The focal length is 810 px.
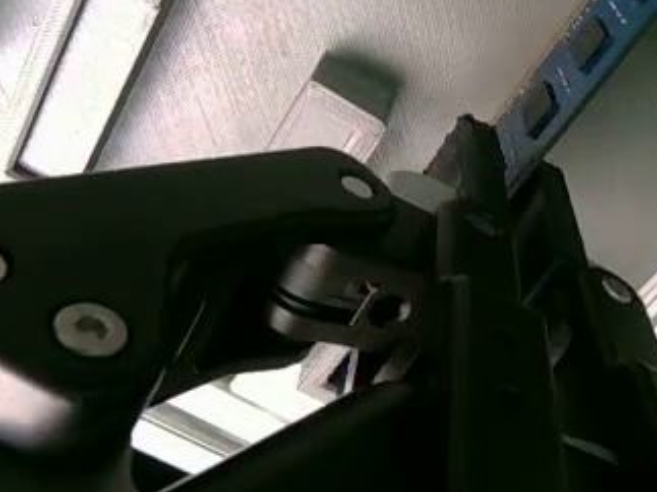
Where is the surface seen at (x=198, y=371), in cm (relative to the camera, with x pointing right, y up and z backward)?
(-1.7, -1.7, -11.3)

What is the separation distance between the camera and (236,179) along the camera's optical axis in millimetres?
107

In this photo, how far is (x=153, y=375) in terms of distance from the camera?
7.7 cm

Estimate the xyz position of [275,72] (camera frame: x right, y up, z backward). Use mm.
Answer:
(-10, 35, -166)

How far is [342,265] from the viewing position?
110 mm

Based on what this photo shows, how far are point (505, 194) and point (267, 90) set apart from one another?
61 millimetres

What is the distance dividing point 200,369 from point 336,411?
33mm

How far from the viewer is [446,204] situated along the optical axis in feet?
0.401

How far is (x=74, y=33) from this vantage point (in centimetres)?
15.8

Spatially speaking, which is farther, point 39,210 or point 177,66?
point 177,66

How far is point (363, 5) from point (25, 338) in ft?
0.341

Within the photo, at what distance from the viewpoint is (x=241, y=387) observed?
0.224 m

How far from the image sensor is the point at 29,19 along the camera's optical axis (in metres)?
0.168

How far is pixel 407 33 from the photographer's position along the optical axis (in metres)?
0.158

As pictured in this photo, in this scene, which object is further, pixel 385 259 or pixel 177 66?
pixel 177 66

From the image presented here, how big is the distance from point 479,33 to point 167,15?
61 millimetres

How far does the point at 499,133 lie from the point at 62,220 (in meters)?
0.091

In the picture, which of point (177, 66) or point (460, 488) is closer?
point (460, 488)

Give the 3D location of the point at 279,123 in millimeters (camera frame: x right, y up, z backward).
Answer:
(-10, 26, -172)

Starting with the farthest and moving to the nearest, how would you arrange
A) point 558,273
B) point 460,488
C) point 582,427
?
point 558,273 → point 582,427 → point 460,488

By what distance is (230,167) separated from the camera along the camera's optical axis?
10.9 cm

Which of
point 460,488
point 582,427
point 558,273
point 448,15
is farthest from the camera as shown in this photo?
point 448,15

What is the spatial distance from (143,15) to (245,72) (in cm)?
2.3
